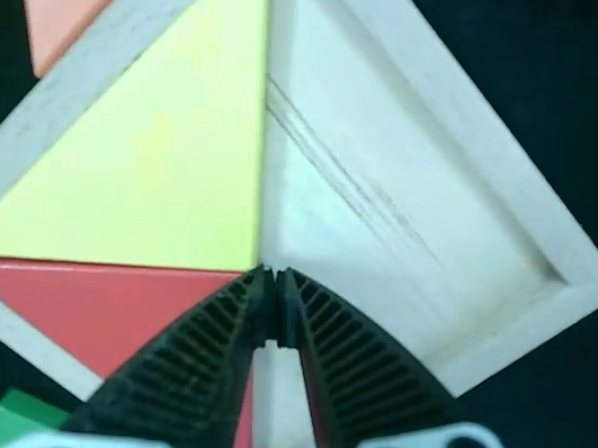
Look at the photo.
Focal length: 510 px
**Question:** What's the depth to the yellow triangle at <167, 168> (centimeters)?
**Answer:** 11cm

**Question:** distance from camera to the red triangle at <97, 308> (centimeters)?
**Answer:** 13cm

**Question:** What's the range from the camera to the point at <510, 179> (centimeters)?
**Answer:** 11cm

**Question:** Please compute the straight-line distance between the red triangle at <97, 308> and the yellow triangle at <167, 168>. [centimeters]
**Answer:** 4cm

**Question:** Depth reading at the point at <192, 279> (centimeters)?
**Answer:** 12cm

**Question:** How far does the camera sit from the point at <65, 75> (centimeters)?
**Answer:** 10cm

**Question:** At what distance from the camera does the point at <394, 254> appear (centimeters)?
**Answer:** 12cm

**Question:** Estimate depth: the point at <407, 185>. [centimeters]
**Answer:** 12cm

